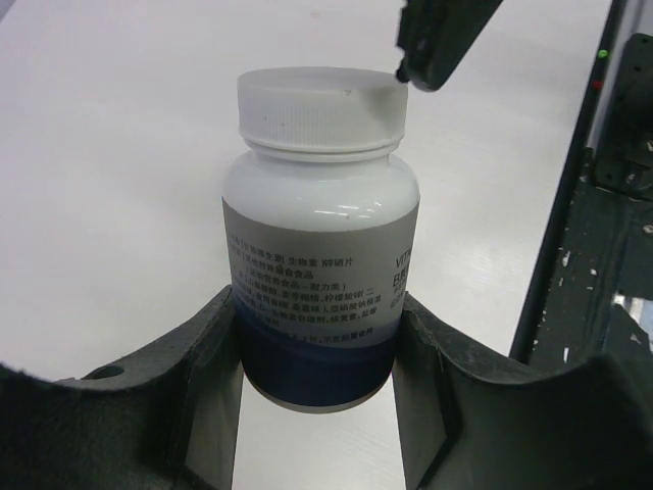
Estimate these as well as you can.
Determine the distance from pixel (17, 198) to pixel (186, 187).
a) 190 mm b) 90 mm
a

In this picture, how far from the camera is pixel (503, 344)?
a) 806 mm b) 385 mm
b

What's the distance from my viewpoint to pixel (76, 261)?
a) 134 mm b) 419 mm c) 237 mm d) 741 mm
b

